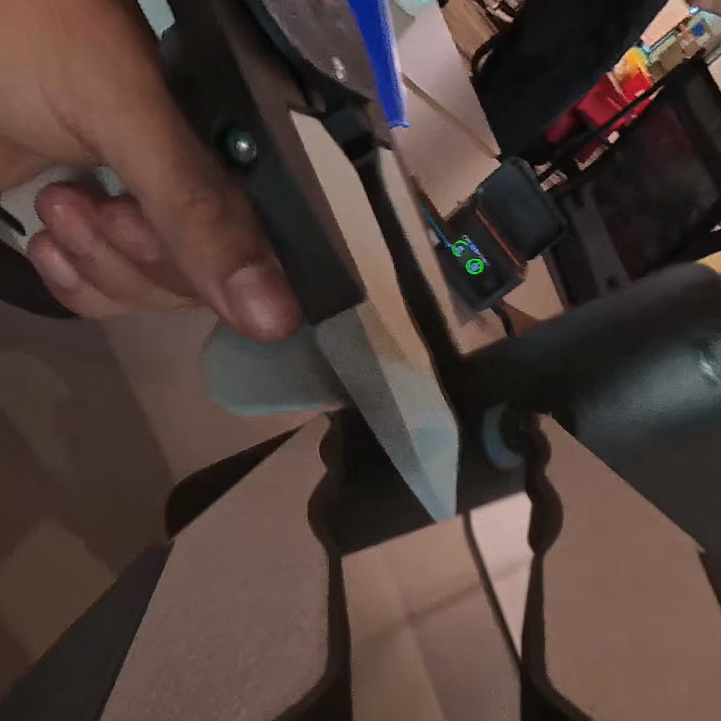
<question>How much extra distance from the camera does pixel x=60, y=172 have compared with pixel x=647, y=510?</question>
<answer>About 9.3 cm.</answer>
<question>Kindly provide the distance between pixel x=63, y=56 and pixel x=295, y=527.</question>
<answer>About 11.5 cm apart.</answer>
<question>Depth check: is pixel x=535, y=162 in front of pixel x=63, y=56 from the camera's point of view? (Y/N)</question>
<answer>N.</answer>
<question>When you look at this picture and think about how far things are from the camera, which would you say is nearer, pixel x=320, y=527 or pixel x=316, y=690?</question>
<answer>Pixel x=316, y=690, by the look of it.</answer>
